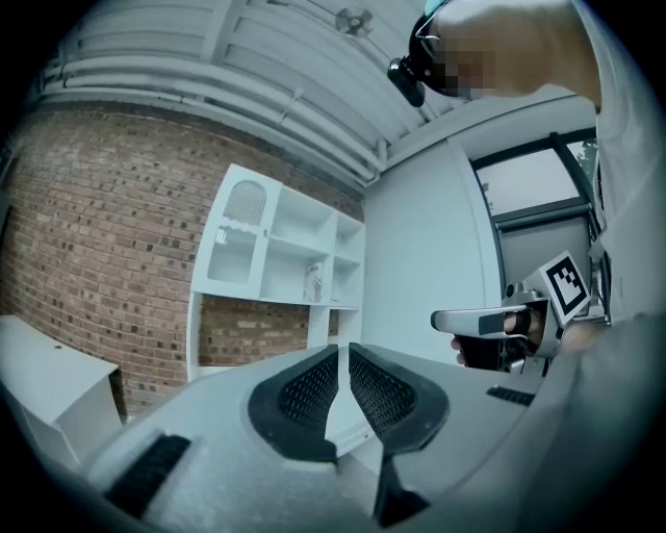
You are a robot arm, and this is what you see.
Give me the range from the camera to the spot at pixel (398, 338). Approximately 1.09 m.
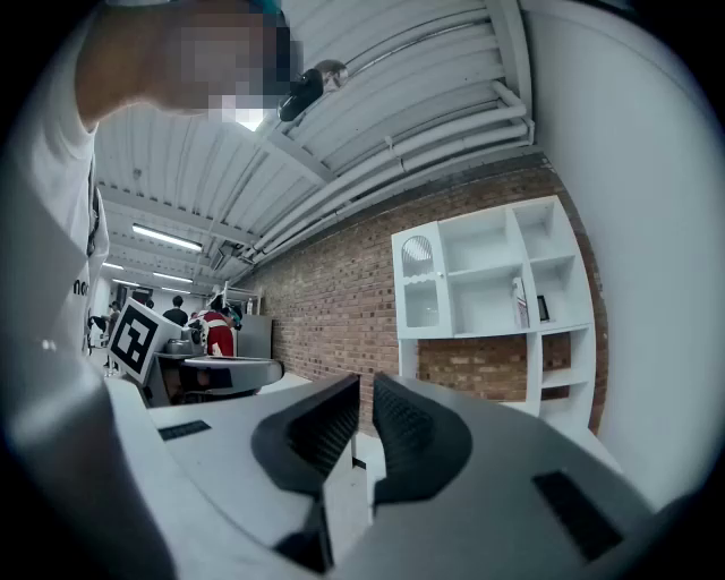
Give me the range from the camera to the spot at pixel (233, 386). Approximately 0.13 m.
